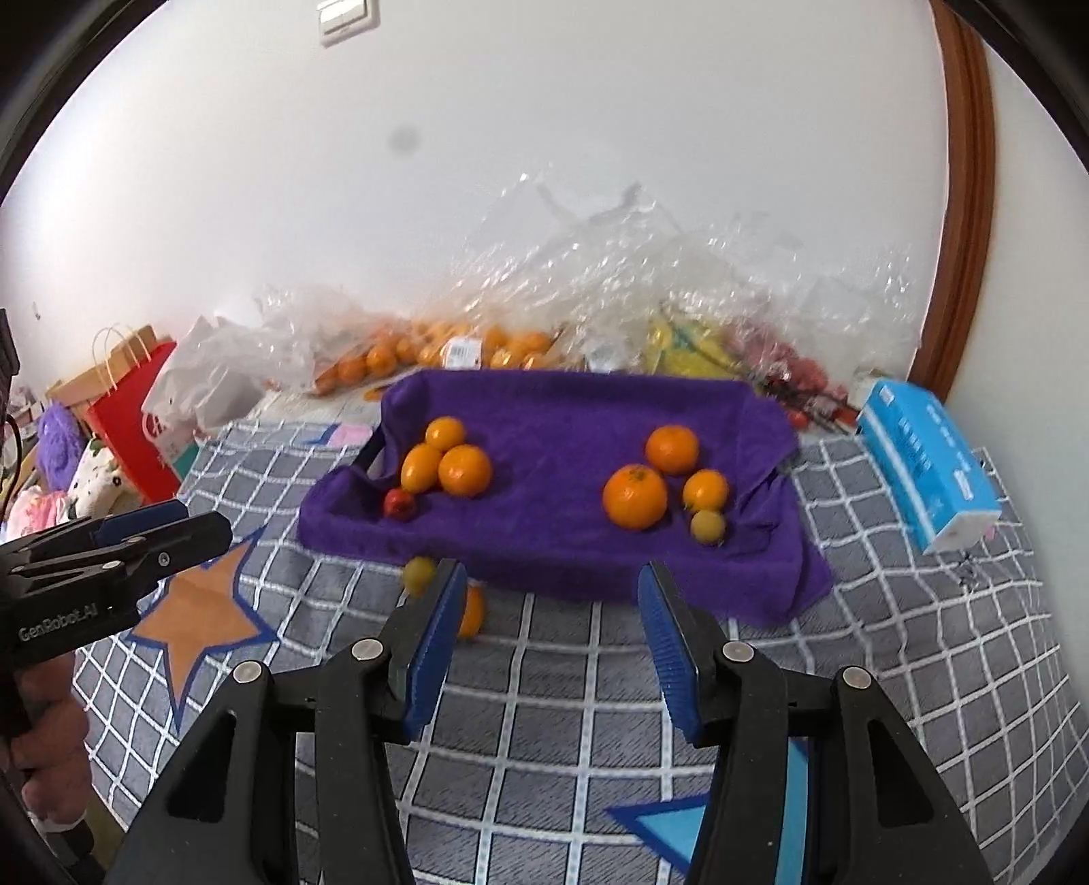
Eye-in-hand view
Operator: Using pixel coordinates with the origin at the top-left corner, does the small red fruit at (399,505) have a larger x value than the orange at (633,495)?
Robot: No
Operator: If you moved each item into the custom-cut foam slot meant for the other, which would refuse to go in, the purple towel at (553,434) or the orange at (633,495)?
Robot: The purple towel
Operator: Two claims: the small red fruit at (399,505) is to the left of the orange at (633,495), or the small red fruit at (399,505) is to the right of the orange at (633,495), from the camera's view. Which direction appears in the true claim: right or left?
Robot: Left
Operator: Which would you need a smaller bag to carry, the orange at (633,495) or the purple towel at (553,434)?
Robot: The orange
